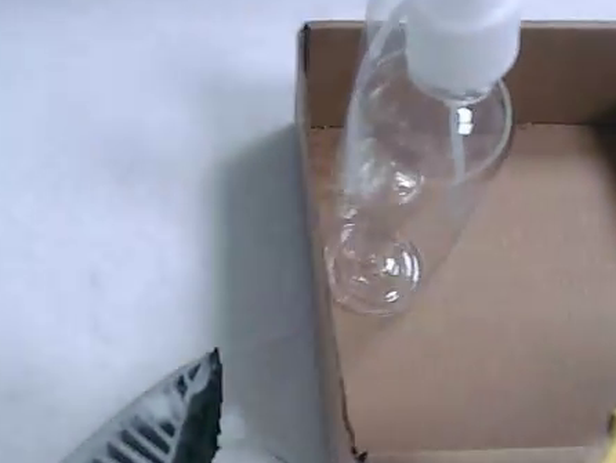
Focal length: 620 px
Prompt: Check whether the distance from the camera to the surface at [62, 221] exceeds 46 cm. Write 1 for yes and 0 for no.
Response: 0

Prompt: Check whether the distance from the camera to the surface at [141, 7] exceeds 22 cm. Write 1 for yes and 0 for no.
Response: 1

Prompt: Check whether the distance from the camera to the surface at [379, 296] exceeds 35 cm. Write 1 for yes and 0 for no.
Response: 0

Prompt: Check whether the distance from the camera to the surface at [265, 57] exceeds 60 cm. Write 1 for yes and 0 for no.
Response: 0

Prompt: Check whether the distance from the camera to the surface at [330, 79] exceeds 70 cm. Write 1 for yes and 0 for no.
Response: 0

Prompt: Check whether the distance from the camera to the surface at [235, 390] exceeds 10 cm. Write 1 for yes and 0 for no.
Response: 1

